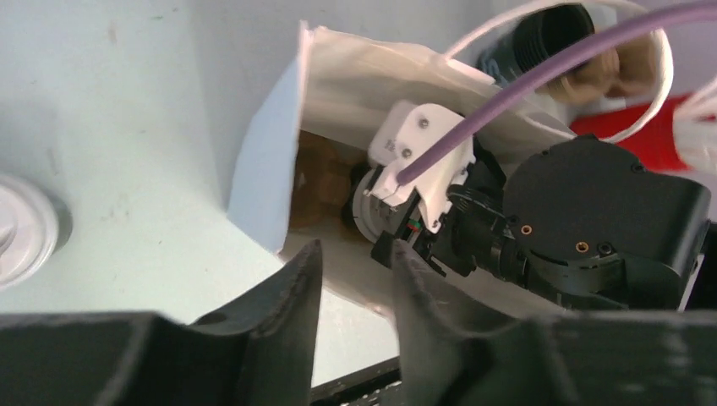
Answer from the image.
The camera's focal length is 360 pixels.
1. What forward advance puts the fingertips level with the white lid at (28, 216) (cm)?
Approximately 8.1 cm
2. Where does the white lid at (28, 216) sit laterally compared with the fingertips (cm)?
Left 24.3 cm
